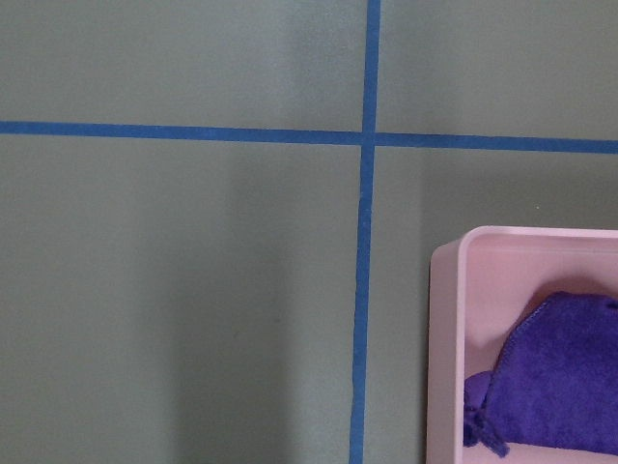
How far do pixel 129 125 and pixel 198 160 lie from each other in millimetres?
61

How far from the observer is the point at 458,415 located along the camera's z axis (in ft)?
0.752

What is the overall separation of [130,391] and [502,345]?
27.9cm

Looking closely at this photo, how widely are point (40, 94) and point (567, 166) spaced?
40.8 cm

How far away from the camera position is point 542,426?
11.67 inches

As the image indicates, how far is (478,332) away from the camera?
32.7 centimetres

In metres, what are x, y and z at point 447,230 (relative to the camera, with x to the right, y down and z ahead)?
(0.102, 0.000, 0.333)

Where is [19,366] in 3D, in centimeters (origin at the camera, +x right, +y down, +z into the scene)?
(-22.3, 10.5, 34.1)

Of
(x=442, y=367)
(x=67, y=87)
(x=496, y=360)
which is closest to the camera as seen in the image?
(x=442, y=367)

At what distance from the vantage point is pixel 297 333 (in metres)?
0.335

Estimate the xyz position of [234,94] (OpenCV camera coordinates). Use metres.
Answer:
(-0.058, -0.105, 0.343)

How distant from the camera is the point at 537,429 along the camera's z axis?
296 mm

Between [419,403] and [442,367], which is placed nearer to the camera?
[442,367]

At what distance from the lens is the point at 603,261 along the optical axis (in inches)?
12.78

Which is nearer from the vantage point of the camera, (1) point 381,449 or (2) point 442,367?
(2) point 442,367

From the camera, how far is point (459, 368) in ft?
0.755

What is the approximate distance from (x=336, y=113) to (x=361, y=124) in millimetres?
21

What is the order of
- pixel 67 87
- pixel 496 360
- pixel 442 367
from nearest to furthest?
1. pixel 442 367
2. pixel 496 360
3. pixel 67 87

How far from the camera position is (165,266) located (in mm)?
340

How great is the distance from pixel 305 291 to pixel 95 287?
6.35 inches

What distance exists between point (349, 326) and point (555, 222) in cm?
17.1

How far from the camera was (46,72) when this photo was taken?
34.9cm
